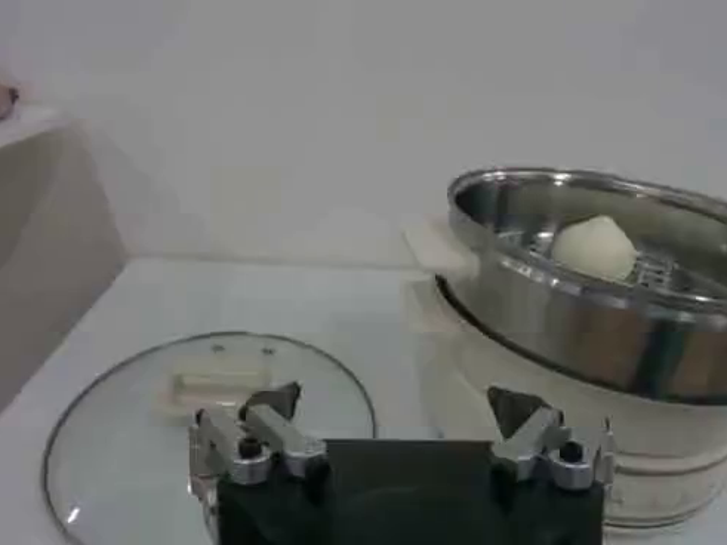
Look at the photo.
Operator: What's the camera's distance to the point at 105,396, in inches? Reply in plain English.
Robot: I'd say 18.8 inches.
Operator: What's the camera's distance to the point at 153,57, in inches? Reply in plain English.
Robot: I'd say 24.4 inches.
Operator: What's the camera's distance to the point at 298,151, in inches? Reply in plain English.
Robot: I'd say 26.7 inches.
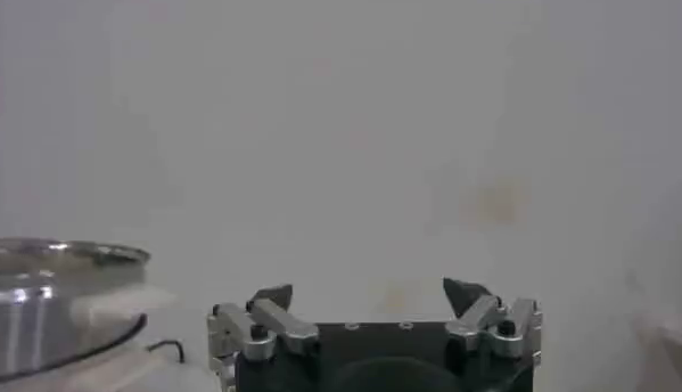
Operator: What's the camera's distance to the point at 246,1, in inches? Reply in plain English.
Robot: I'd say 26.0 inches.
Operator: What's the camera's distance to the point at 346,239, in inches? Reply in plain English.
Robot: I'd say 24.1 inches.
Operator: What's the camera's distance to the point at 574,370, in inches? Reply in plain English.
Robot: I'd say 21.5 inches.
